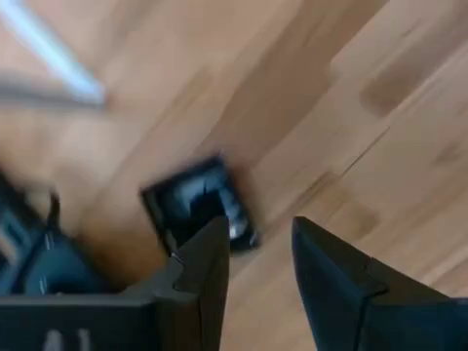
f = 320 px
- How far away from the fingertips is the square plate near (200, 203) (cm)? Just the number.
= 9.3
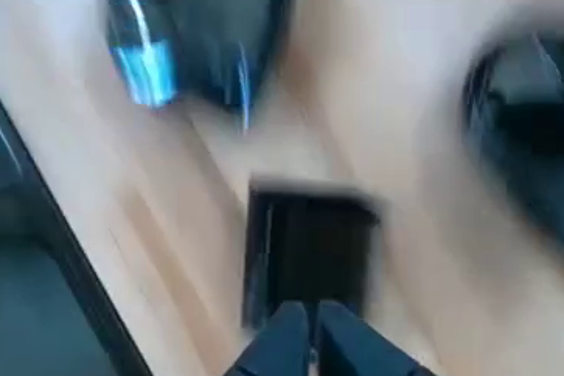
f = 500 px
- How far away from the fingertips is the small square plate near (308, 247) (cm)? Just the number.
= 8.8
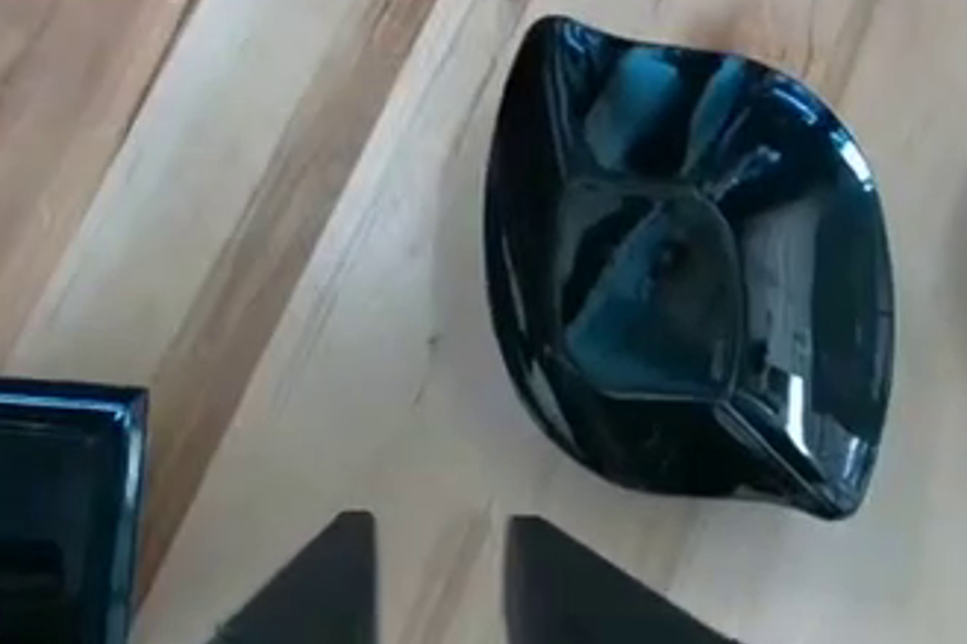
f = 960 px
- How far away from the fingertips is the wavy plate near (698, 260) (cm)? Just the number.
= 10.8
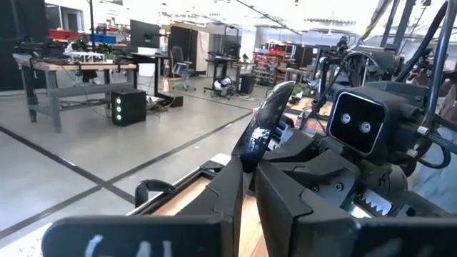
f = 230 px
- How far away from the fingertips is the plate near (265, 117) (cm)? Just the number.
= 2.6
